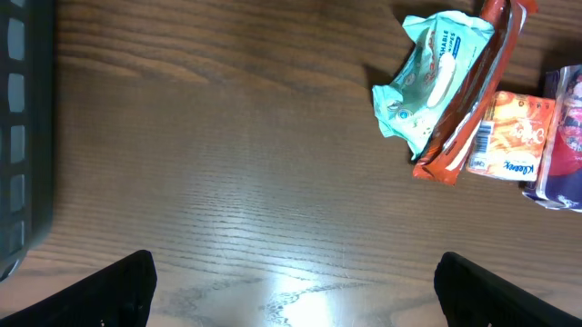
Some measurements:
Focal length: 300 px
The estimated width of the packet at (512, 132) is 2.1 inches.
